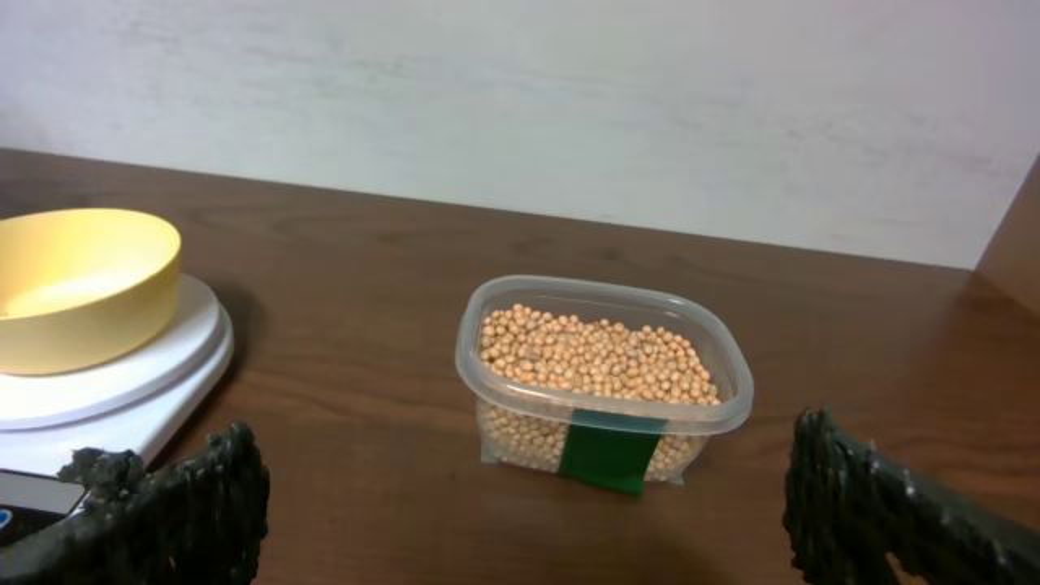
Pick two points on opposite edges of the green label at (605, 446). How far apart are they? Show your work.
Actual span: about 4.5 cm
Edge pixels: (568, 437), (650, 458)
Span in pixels = sqrt((650 - 568)^2 + (458 - 437)^2) = 85 px
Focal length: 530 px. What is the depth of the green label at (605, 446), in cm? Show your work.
Distance = focal length * actual span / span in pixels = 530 * 4.5 / 85 = 28.1 cm
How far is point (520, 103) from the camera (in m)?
0.561
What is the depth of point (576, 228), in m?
0.599
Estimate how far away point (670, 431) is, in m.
0.256
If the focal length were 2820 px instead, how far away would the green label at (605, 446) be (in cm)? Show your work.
Distance = focal length * actual span / span in pixels = 2820 * 4.5 / 85 = 149.3 cm
